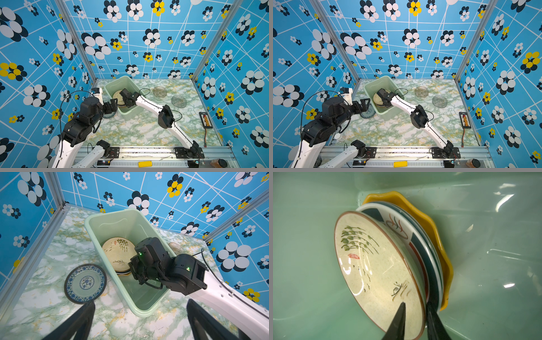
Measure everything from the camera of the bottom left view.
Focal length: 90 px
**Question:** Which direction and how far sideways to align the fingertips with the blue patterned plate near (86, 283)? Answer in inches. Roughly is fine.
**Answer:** About 9 in left.

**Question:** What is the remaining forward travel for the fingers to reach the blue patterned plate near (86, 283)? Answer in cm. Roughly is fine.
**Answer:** 23 cm in the pointing direction.

